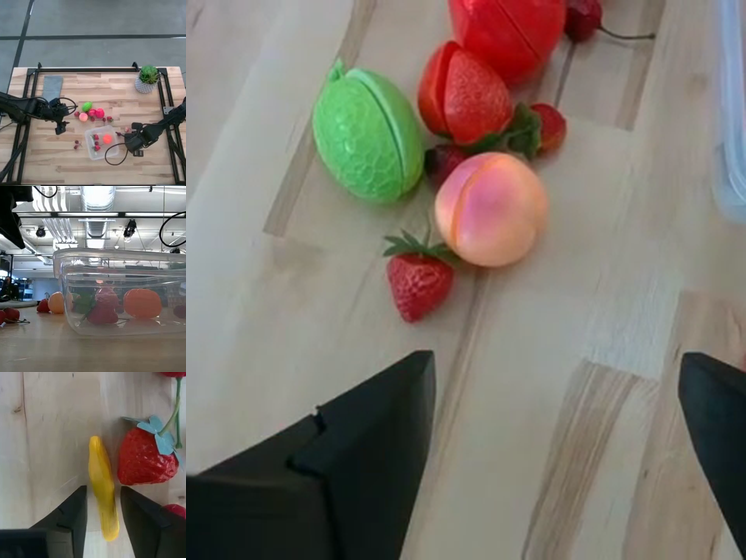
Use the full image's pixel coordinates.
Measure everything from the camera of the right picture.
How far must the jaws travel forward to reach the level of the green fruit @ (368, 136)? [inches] 5.8 in from the fingertips.
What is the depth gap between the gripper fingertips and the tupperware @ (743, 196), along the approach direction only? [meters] 0.112 m.
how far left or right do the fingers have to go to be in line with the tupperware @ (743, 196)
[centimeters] About 8.5 cm to the right.
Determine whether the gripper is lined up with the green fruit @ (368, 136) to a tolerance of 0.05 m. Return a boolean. False
